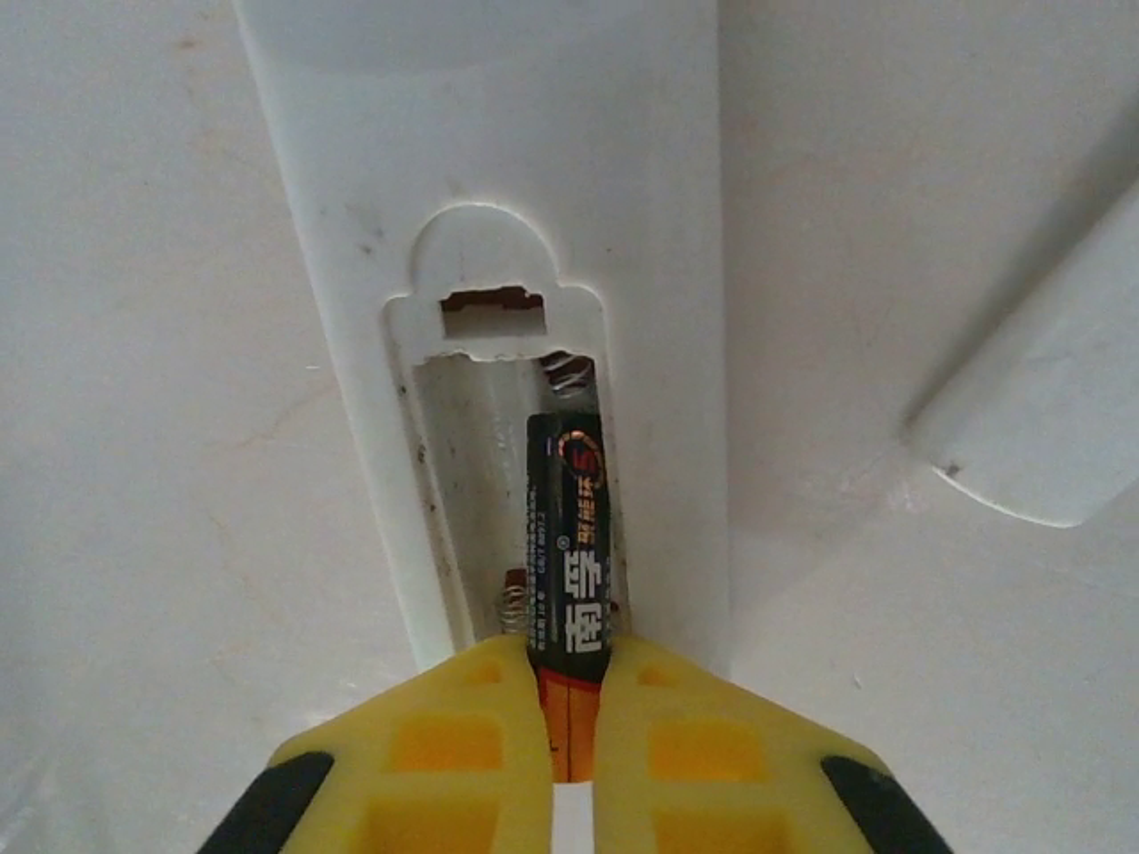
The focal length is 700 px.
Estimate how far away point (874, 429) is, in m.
0.093
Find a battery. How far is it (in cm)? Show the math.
Position in the image: (573, 534)
Edges: (568, 411), (568, 781)
Size in the image = 781 - 411 = 370 px
Real size ~ 4.5 cm
Distance from the camera = focal length * real size / size in the image = 700 * 4.5 / 370 = 8.5 cm
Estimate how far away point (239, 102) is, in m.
0.090
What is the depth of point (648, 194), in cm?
7.0
